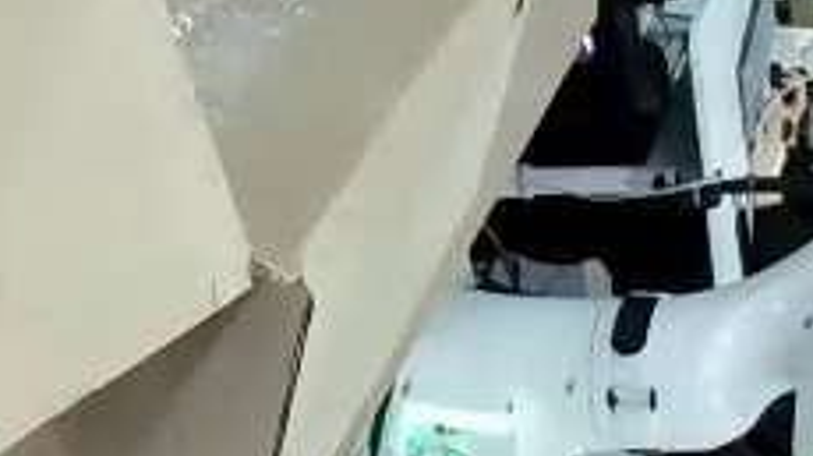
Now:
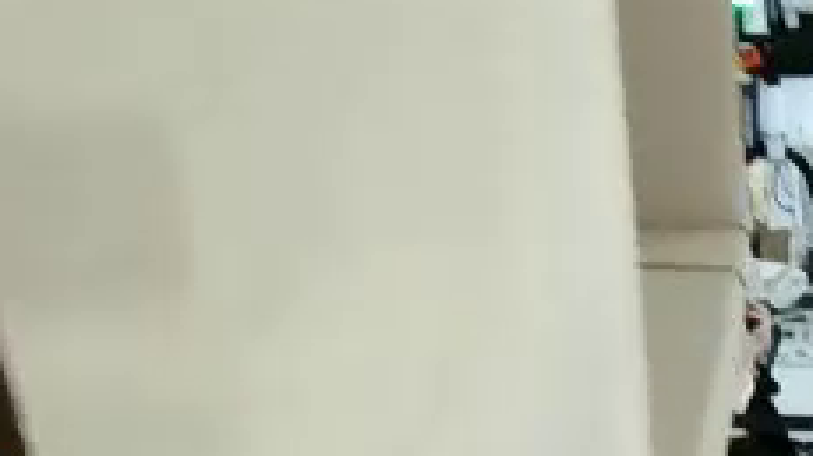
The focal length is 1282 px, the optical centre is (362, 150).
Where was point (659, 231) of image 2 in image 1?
out of view
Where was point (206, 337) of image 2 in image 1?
out of view
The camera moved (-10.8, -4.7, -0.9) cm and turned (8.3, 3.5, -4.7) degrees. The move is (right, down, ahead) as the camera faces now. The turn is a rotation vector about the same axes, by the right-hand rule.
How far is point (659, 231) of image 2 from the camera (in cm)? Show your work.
Same point in image 1: out of view, so can't triangulate
Depth by eye ~ 50.2 cm
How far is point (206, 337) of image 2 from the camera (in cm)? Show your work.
Same point in image 1: out of view, so can't triangulate
Depth by eye ~ 17.2 cm
